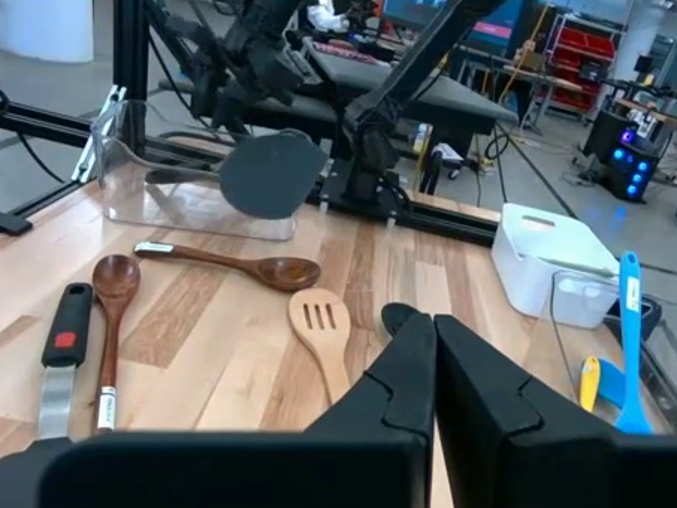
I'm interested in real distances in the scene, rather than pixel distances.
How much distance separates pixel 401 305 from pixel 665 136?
499.5cm

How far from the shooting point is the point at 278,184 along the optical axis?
1.830 ft

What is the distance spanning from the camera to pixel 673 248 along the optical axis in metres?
3.537

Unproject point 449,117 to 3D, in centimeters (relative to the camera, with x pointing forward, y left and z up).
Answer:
(110.4, -25.7, 31.6)

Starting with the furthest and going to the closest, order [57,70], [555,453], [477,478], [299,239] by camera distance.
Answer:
1. [57,70]
2. [299,239]
3. [477,478]
4. [555,453]

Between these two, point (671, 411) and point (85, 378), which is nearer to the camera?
point (85, 378)

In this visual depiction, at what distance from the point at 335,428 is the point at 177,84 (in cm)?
84.6

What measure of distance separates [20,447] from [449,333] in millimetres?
352

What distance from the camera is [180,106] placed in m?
0.818

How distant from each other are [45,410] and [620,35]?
577.7 centimetres

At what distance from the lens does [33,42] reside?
365.2 centimetres

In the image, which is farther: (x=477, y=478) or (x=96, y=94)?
(x=96, y=94)

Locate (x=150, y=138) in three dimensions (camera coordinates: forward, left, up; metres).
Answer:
(0.768, 0.283, 0.176)

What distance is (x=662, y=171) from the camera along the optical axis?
15.914 feet

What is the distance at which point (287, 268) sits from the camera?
563 mm

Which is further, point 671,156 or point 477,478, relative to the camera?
point 671,156

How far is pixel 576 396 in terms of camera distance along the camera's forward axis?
0.482 meters

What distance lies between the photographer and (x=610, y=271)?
586 mm

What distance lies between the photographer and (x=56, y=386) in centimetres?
36.1

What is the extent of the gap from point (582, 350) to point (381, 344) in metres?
0.256

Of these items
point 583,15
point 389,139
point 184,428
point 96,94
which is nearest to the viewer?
point 184,428

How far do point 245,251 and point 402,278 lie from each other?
0.655ft

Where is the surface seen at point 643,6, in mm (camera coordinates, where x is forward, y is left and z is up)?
(4498, -3019, 2455)
